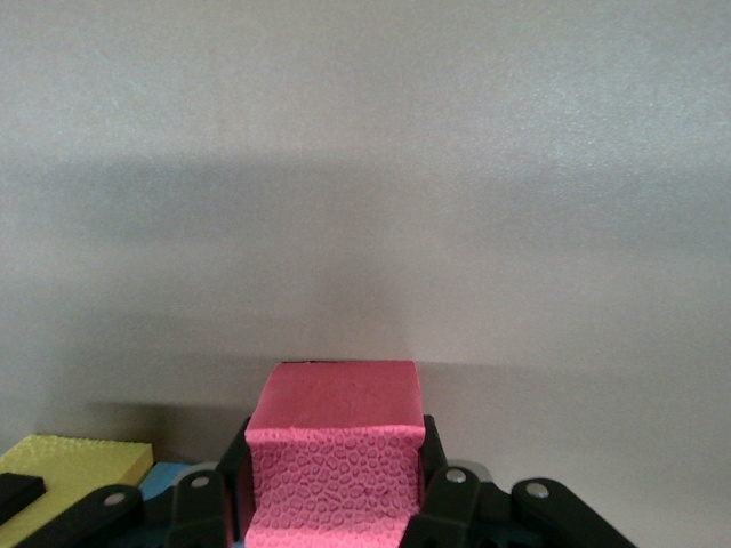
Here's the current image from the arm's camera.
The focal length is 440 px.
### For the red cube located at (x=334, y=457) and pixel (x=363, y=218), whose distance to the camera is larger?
Pixel (x=363, y=218)

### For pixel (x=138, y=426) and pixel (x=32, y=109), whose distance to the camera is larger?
Pixel (x=138, y=426)

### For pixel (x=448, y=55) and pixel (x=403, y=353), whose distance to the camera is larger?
Pixel (x=403, y=353)

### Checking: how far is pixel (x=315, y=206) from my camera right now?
Approximately 171 mm

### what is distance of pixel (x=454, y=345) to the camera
Approximately 182 mm

